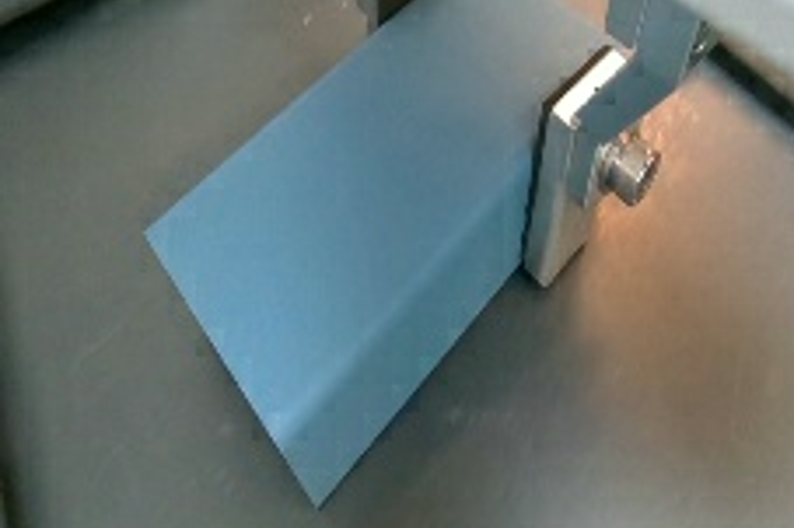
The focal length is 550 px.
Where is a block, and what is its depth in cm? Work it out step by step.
Location: (330, 264)
Edge pixels: (231, 370), (582, 19)
Span in the image = sqrt((582 - 231)**2 + (370 - 19)**2) = 496 px
True span ~ 10.7 cm
Depth = focal length * true span / span in the image = 550 * 10.7 / 496 = 11.9 cm
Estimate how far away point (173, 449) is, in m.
0.123
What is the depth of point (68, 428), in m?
0.126
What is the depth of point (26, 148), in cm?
16.6
